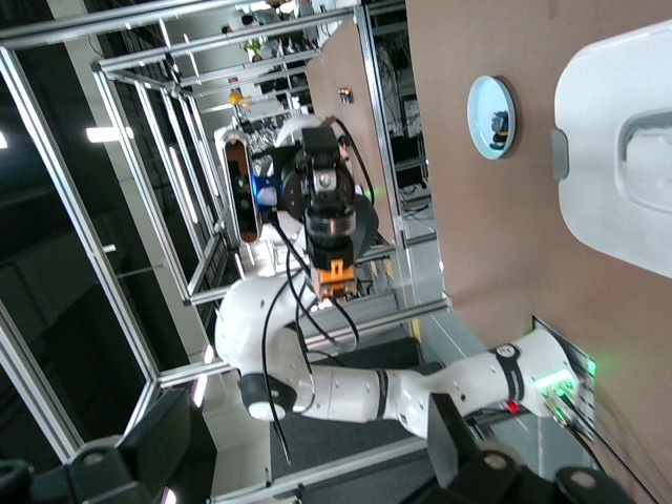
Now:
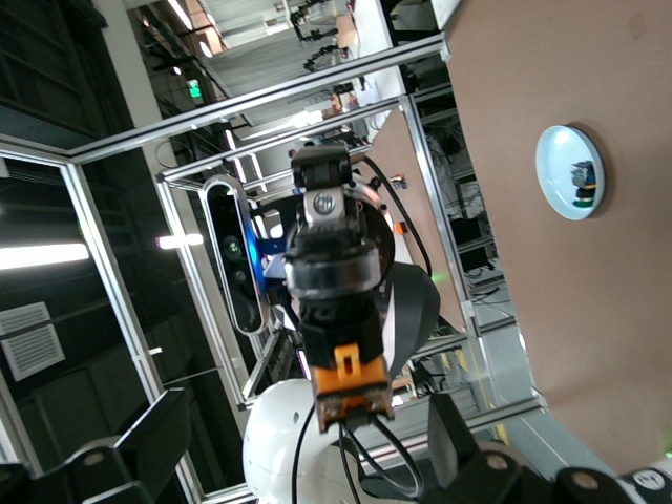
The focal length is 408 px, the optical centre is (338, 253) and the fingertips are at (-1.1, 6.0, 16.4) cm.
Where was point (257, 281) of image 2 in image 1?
[256, 208]
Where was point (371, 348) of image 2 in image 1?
[347, 261]
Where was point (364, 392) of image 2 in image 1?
[343, 283]
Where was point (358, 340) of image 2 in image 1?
[342, 257]
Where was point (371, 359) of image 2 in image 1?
[347, 266]
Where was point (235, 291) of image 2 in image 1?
[240, 215]
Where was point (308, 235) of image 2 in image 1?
[320, 203]
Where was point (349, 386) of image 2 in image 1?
[336, 280]
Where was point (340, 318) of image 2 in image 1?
[335, 246]
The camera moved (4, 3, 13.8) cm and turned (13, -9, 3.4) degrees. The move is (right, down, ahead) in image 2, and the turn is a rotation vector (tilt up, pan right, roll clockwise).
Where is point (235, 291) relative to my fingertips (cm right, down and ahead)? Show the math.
Match in image 1: (240, 215)
Lens distortion: small
With the camera's turn undone = (240, 215) rotated by (-13, 9, -3.4) degrees = (306, 312)
Parallax in x = 306 - 235 = 71 px
Pixels from centre = 306 - 338 = -32 px
Depth = (focal length * move right - pixels from centre * move ahead) / parallax = (408 * 4 - (-32) * 13.8) / 71 = (1632 - (-441.6)) / 71 = 2073.6 / 71 = 29.2 cm
Right of the camera = (x - centre x) * depth / focal length = (235 - 338) * 29.2 / 408 = -7.4 cm
Down from the camera = (y - centre y) * depth / focal length = (291 - 253) * 29.2 / 408 = 2.7 cm
From the fingertips = (right, down, depth) - fingertips = (-7.4, 2.7, 29.2) - (-1.1, 6.0, 16.4) = (-6.3, -3.3, 12.8) cm
Is that point where the fingertips would close? no
